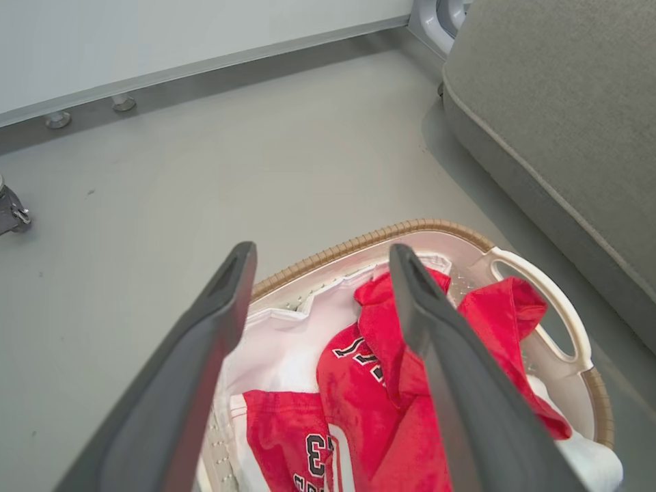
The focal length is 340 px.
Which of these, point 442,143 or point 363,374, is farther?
point 442,143

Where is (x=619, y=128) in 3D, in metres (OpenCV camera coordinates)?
(0.265, -0.107, 0.299)

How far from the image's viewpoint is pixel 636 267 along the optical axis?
0.339 meters

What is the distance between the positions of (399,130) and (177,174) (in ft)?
1.214

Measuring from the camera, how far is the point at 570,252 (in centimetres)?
41.3

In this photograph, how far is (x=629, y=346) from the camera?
425 mm

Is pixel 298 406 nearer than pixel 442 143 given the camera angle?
Yes

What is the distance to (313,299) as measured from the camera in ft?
1.009

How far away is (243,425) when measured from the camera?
0.272 m

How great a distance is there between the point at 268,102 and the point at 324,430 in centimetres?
51.3

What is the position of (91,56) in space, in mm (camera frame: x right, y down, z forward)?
(-319, -257, 417)

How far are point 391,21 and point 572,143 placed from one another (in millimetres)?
436

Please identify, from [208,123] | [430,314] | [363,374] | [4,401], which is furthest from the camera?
[208,123]

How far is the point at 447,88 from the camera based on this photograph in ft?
1.501

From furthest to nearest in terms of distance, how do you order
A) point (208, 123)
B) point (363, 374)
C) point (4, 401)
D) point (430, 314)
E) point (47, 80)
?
point (208, 123) > point (47, 80) > point (4, 401) > point (363, 374) > point (430, 314)

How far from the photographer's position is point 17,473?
308mm

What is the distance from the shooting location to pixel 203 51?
1.602ft

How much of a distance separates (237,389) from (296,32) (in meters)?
0.542

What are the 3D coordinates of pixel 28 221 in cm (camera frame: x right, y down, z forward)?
(-40.0, -3.3, 41.6)

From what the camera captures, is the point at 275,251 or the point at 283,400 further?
the point at 275,251

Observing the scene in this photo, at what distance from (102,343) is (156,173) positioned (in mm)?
251

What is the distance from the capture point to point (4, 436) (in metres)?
0.320

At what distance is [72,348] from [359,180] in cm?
43.2
